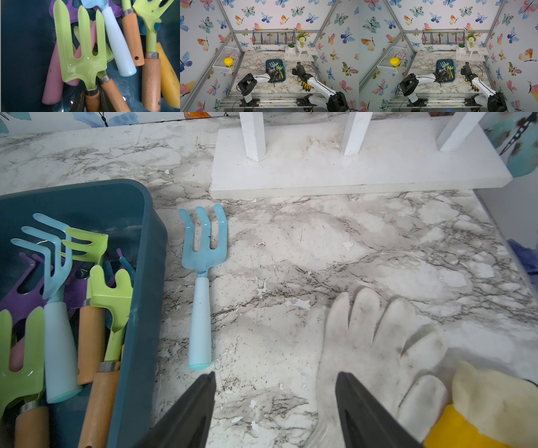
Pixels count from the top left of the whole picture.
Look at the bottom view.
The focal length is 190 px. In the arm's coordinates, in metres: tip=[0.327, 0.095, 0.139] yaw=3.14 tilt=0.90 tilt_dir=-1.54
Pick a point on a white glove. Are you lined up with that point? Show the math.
White glove: at (378, 339)
Going straight down, the gripper lands at: (275, 379)
Error right in the image ~ 0.120 m
Error up in the image ~ 0.040 m
Image right, in the arm's axes = (cos(yaw), sin(yaw)) = (cos(3.14), sin(3.14)) = (-1.000, 0.002)
Image up, in the arm's axes = (-sin(yaw), cos(yaw)) = (-0.002, -1.000)
Move = error right * image right + error up * image up = 0.120 * (-1.000, 0.002) + 0.040 * (-0.002, -1.000) = (-0.120, -0.040) m
Goal = tip + move = (0.327, 0.095) + (-0.120, -0.040) = (0.207, 0.055) m
Length of the move = sqrt((-0.120)**2 + (-0.040)**2) = 0.126 m
Lined up (within 0.02 m)? 0.126 >= 0.02, so no
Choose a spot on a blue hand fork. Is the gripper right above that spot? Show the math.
Blue hand fork: at (201, 275)
Going straight down, the gripper lands at: (275, 379)
Error right in the image ~ -0.095 m
Error up in the image ~ 0.113 m
Image right, in the arm's axes = (cos(yaw), sin(yaw)) = (cos(3.14), sin(3.14)) = (-1.000, 0.002)
Image up, in the arm's axes = (-sin(yaw), cos(yaw)) = (-0.002, -1.000)
Move = error right * image right + error up * image up = -0.095 * (-1.000, 0.002) + 0.113 * (-0.002, -1.000) = (0.095, -0.113) m
Goal = tip + move = (0.327, 0.095) + (0.095, -0.113) = (0.422, -0.018) m
Length of the move = sqrt(0.095**2 + (-0.113)**2) = 0.148 m
Lined up (within 0.02 m)? 0.148 >= 0.02, so no
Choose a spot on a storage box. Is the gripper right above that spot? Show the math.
Storage box: at (87, 190)
Going straight down, the gripper lands at: (275, 379)
Error right in the image ~ -0.240 m
Error up in the image ~ 0.202 m
Image right, in the arm's axes = (cos(yaw), sin(yaw)) = (cos(3.14), sin(3.14)) = (-1.000, 0.002)
Image up, in the arm's axes = (-sin(yaw), cos(yaw)) = (-0.002, -1.000)
Move = error right * image right + error up * image up = -0.240 * (-1.000, 0.002) + 0.202 * (-0.002, -1.000) = (0.240, -0.202) m
Goal = tip + move = (0.327, 0.095) + (0.240, -0.202) = (0.567, -0.107) m
Length of the move = sqrt(0.240**2 + (-0.202)**2) = 0.314 m
Lined up (within 0.02 m)? 0.314 >= 0.02, so no
